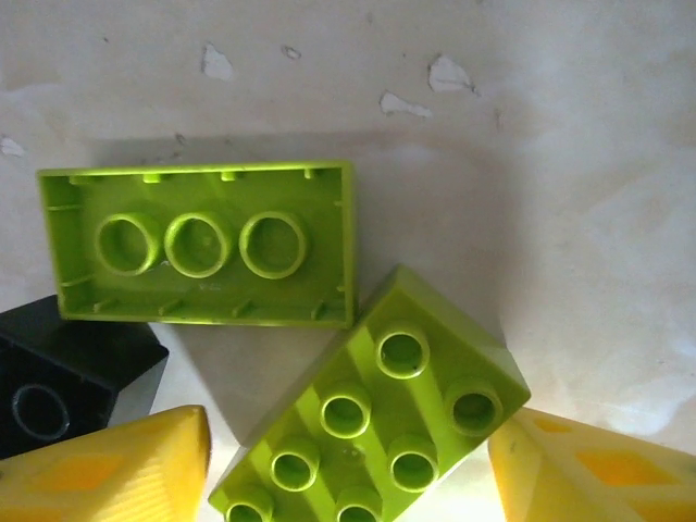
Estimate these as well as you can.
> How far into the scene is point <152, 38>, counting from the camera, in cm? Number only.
8.9
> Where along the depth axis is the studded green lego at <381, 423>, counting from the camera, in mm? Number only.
79
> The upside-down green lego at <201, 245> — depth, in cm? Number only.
8.9
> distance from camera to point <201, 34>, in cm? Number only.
8.8
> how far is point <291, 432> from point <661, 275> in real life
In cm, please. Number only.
7.9
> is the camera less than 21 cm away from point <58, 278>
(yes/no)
Yes
